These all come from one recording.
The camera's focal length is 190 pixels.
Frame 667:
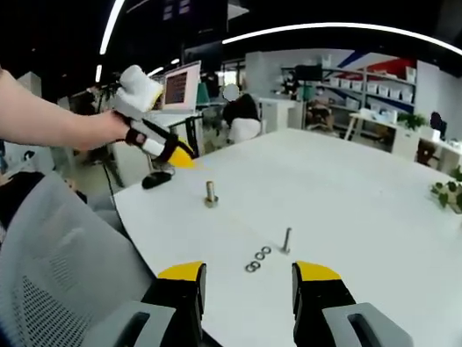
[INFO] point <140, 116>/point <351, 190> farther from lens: point <351, 190>
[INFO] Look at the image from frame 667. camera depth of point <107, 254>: 25.2 cm
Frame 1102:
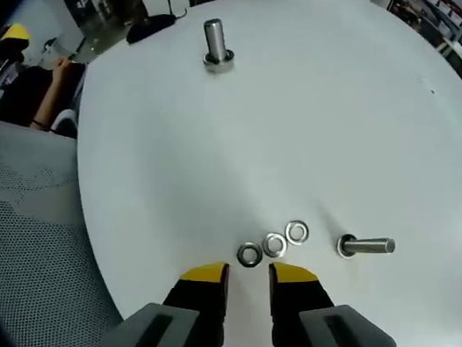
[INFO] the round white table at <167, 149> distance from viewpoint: 17.0 cm
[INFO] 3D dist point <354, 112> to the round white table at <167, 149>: 20.0 cm
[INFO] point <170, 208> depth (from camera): 15.0 cm
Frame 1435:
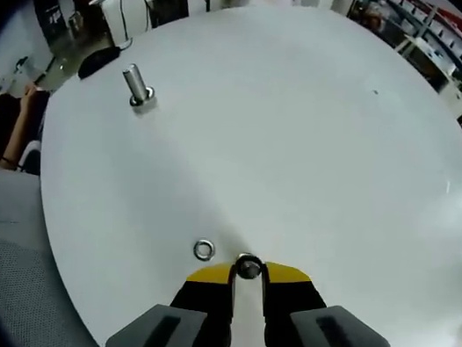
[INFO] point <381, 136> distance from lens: 21.1 cm
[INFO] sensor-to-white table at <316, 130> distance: 20.6 cm
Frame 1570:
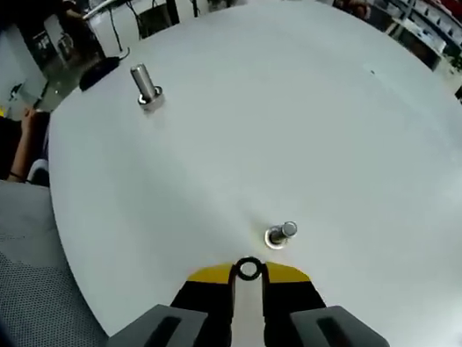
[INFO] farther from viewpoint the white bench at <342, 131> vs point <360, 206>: the white bench at <342, 131>
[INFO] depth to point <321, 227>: 14.9 cm
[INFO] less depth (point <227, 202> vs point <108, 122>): point <227, 202>
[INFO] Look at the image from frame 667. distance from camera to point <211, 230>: 39.4 cm
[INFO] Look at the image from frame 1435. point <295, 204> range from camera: 16.9 cm
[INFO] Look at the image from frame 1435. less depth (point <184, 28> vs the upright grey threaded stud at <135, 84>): the upright grey threaded stud at <135, 84>
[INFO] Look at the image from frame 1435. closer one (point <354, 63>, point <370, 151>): point <370, 151>
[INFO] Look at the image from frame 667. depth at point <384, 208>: 39.8 cm
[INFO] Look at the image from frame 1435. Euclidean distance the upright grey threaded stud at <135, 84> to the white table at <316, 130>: 22.5 cm
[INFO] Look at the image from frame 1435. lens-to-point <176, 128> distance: 20.5 cm
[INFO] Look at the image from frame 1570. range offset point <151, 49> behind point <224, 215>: 16.2 cm
